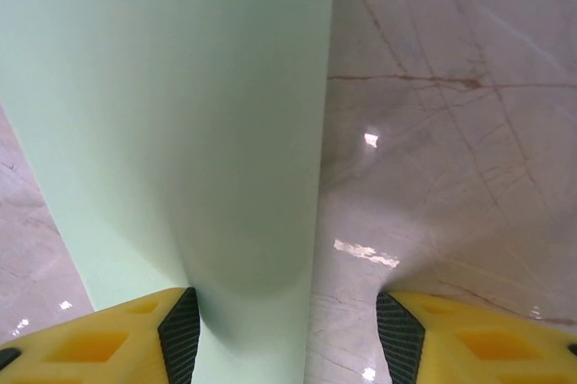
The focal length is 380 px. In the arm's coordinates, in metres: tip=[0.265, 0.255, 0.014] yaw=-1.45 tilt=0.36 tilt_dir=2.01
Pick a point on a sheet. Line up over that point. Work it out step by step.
Sheet: at (173, 102)
Going straight down, the gripper lands at: (298, 286)
Offset right in the picture ≈ -0.025 m
Offset up in the picture ≈ 0.048 m
Picture right, in the arm's axes = (cos(yaw), sin(yaw)) = (cos(-1.45), sin(-1.45)) = (0.121, -0.993)
Picture up, in the arm's axes = (-sin(yaw), cos(yaw)) = (0.993, 0.121)
Move = offset right × picture right + offset up × picture up = -0.025 × (0.121, -0.993) + 0.048 × (0.993, 0.121) = (0.045, 0.031) m
New position = tip + move = (0.265, 0.255) + (0.045, 0.031) = (0.310, 0.286) m
Distance to move = √(0.045² + 0.031²) = 0.055 m
Already lined up (within 0.02 m)? 0.055 ≥ 0.02, so no
